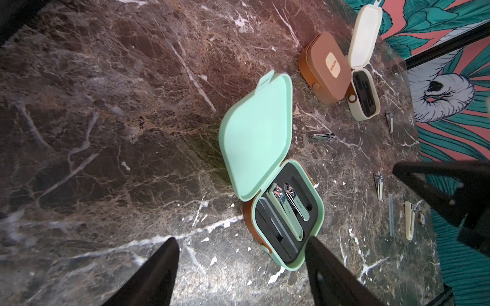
1. You're trying to reach the brown case at pixel (327, 79). Move left or right?
right
2. To aim the TCP right at the brown case at pixel (327, 79), is that up or down in the image?
up
3. How far in front of the end effector tip, along its axis, is the brown case at pixel (327, 79)? Report lengths in inches. A rough figure will do. Leave out the unit.
10
